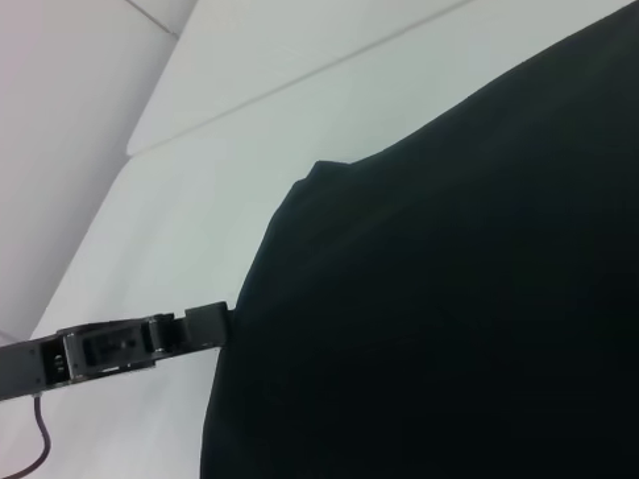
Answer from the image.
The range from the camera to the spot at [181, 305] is 57 cm.
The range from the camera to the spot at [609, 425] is 25 cm.
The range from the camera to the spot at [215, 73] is 80 cm.
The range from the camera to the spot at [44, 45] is 91 cm.
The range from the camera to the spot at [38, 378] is 39 cm.
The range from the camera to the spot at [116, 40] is 97 cm.
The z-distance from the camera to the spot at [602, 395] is 26 cm.
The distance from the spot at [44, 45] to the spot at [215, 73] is 24 cm.
